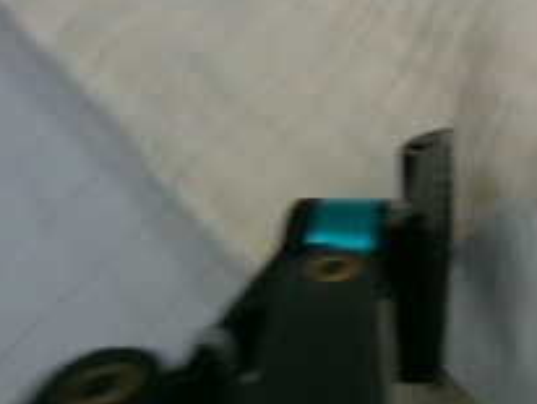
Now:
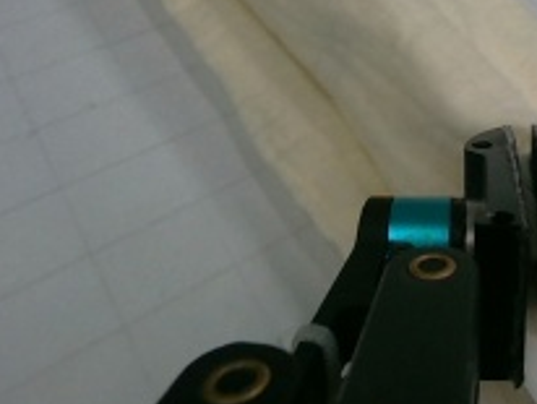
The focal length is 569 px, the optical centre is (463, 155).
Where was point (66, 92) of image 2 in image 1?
[66, 165]
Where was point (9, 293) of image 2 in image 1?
hidden
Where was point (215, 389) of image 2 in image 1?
on the gripper
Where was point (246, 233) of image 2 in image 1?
hidden
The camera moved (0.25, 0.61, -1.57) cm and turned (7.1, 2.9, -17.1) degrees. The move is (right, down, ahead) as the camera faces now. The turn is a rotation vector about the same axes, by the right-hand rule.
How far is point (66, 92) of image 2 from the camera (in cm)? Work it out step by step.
In image 1: (66, 165)
Lens distortion: small
With the camera's turn undone = (66, 165) rotated by (-7.1, -2.9, 17.1) degrees = (28, 110)
Disparity in x = 28 − 66 = -38 px
Pixels from centre = 28 − 463 = -435 px
Depth = (focal length × move right − pixels from centre × move ahead) / disparity = (569 × 0.25 − (-435) × (-1.57)) / (-38) = (142.25 − 682.95) / (-38) = -540.7 / (-38) = 14.2 cm
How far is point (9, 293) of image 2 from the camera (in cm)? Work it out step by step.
In image 1: hidden, so can't triangulate
Estimated depth ≈ 11.7 cm
